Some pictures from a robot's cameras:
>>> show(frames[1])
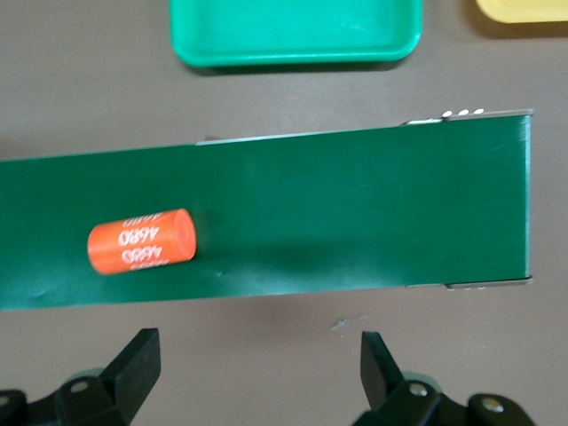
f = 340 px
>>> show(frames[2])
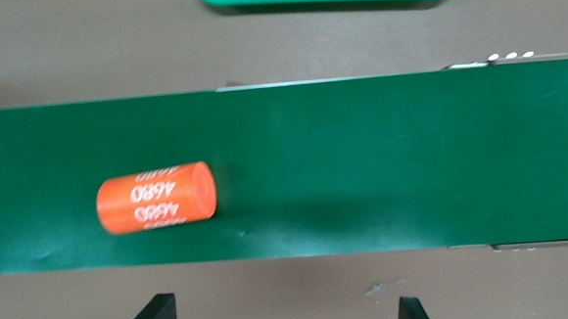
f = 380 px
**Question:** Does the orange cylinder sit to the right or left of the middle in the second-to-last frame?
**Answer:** left

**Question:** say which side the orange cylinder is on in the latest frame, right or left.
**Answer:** left

